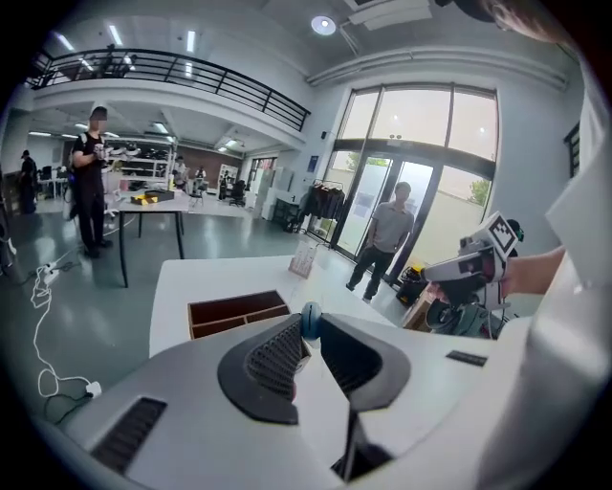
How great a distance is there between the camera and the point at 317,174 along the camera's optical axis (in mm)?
3472

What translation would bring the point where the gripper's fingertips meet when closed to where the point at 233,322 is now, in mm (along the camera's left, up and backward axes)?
(141, -87, -117)

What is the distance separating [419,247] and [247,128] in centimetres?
499.0

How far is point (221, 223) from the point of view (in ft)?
10.22

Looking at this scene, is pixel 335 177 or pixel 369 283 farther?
pixel 335 177

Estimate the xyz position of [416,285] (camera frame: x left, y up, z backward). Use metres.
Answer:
(-1.779, -0.681, -2.004)

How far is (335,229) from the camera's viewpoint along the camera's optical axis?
3463 millimetres

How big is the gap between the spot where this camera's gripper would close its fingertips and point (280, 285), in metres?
0.46

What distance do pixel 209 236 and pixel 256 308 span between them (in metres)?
2.66

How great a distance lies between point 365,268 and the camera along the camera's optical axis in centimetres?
182.0

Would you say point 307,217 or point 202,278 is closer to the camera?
point 202,278

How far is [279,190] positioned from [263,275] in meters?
3.88

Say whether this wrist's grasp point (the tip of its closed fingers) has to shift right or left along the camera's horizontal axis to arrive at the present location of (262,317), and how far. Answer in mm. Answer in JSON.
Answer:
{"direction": "left", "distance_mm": 100}

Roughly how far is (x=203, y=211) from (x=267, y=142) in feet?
9.69

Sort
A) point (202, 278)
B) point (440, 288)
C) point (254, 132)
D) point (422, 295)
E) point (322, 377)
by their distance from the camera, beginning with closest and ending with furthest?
point (440, 288) < point (322, 377) < point (202, 278) < point (422, 295) < point (254, 132)

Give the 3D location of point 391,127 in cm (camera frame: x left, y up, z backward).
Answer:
(-179.3, 249.7, -234.8)

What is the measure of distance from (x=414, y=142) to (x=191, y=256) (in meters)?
4.20

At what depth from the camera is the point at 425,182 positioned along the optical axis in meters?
2.09

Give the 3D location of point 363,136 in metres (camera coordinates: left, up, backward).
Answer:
(-1.331, 2.566, -2.855)

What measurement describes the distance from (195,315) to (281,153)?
5417 mm

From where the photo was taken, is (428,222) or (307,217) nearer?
(428,222)

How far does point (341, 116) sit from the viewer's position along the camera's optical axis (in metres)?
3.08

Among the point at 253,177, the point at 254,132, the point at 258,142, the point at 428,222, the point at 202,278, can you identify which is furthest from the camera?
the point at 253,177

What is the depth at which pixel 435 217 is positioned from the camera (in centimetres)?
201.7

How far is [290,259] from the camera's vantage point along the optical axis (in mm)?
754

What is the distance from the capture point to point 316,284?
2.015 ft

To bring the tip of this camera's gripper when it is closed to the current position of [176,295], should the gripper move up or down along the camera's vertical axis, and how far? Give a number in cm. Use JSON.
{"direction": "down", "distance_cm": 9.4}
